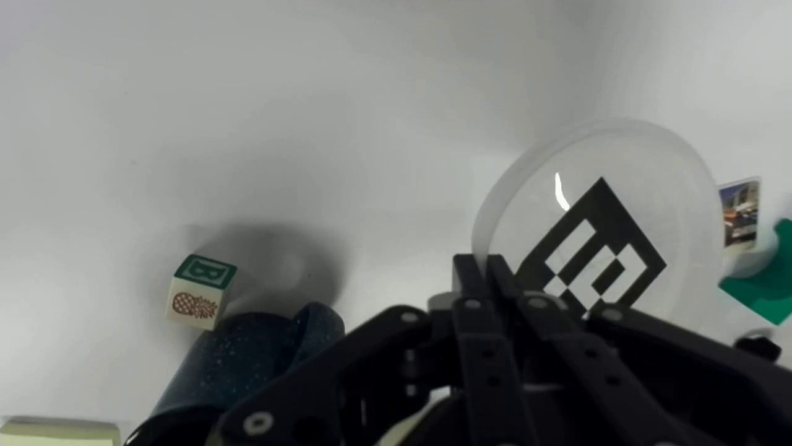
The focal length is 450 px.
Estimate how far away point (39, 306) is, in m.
0.30
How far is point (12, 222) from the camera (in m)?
0.27
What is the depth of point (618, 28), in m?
0.25
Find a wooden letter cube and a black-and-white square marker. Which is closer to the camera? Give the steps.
Wooden letter cube: pixel (198, 292), depth ≈ 26.6 cm
Black-and-white square marker: pixel (590, 254), depth ≈ 18.7 cm
Comparison: 18.7 < 26.6
Closer: black-and-white square marker
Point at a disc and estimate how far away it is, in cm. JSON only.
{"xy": [656, 186], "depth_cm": 18.4}
